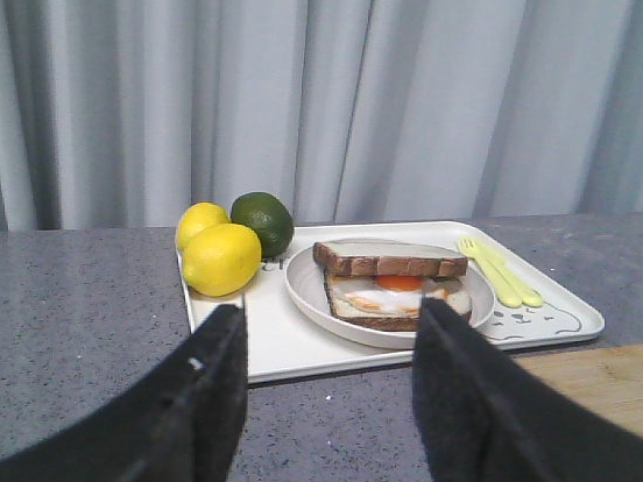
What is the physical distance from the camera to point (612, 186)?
89.5 cm

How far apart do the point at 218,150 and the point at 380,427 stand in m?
0.422

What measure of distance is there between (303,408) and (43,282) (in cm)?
29.4

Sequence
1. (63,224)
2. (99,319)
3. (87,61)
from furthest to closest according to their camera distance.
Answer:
(63,224), (87,61), (99,319)

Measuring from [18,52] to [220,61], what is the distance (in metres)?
0.211

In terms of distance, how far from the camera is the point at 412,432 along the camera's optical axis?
40.3 centimetres

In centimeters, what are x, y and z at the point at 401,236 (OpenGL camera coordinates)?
(10.0, 0.5, -71.5)

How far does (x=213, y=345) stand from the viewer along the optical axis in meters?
0.097

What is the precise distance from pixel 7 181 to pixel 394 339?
0.460 meters

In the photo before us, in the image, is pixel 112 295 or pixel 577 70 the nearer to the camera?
pixel 112 295

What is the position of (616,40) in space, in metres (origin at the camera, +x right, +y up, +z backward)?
(0.415, 0.282, -0.787)

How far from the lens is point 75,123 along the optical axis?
63.0 cm

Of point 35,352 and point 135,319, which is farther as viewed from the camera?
point 135,319

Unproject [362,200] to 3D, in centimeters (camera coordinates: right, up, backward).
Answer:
(5.7, 5.5, -77.8)

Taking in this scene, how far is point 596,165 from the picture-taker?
2.846ft

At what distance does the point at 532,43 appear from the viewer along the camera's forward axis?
0.761m

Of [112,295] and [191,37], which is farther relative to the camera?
[191,37]

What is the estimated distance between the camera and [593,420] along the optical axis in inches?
2.90

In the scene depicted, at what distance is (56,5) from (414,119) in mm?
453

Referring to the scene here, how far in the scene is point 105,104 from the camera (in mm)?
652

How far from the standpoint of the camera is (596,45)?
2.584 ft

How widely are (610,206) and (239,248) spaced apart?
0.660m

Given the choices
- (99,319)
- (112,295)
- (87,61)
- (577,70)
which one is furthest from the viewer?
(577,70)
